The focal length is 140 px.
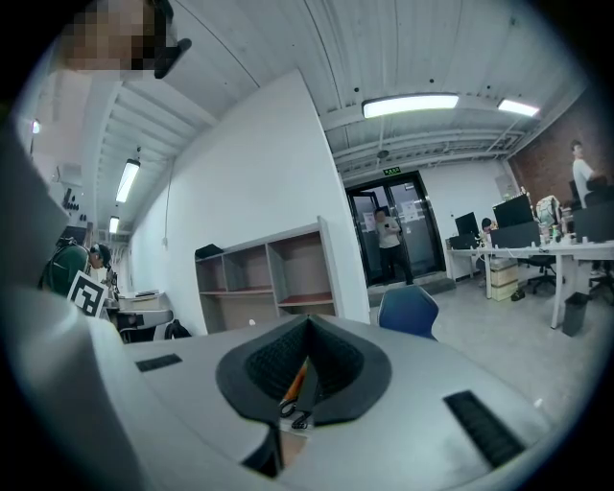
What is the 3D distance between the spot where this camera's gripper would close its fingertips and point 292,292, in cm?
63.5

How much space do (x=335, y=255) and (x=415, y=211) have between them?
320.6 centimetres

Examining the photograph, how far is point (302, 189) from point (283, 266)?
0.406 meters

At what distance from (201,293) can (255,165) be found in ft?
2.996

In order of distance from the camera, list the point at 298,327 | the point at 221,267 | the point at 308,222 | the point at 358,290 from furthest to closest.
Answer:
the point at 221,267 → the point at 308,222 → the point at 358,290 → the point at 298,327

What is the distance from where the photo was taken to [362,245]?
3125 mm

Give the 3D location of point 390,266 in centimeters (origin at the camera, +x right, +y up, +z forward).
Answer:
(178.0, -53.9, 281.0)

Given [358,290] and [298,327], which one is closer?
[298,327]

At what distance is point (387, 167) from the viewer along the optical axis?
2381 mm

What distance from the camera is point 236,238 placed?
0.845m

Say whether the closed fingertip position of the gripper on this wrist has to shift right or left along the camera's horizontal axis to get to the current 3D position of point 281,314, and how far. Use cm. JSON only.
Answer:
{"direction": "left", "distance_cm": 11.0}

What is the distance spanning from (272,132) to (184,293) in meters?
1.561

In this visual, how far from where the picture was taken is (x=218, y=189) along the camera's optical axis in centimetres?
95.4

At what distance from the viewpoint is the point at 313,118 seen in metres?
0.736

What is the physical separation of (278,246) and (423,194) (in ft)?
11.687

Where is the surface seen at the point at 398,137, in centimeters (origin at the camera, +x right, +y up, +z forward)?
(143.2, 163.7, 175.4)

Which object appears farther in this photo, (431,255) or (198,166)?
(431,255)

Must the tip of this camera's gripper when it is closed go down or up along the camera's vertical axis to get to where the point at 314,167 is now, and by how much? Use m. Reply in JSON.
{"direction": "up", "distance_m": 0.442}

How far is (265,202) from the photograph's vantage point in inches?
31.03

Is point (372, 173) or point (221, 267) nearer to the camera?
point (221, 267)

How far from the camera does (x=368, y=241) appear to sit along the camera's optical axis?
10.121 ft

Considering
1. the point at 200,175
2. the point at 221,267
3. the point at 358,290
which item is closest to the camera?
the point at 358,290

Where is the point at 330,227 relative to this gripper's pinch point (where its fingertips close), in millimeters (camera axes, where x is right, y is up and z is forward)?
(112, 115, 552)

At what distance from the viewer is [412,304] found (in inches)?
33.70

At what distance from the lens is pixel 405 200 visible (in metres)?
2.854

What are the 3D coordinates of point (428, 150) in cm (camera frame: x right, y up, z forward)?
(247.1, 187.1, 213.2)

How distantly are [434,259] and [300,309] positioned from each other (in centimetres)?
336.2
